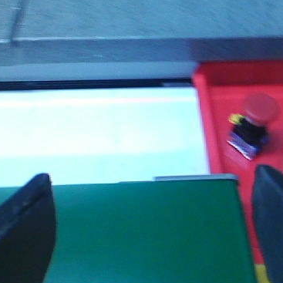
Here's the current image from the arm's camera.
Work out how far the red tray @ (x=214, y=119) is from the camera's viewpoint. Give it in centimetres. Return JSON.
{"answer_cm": 46.0}
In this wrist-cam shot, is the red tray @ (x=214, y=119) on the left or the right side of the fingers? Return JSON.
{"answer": "right"}
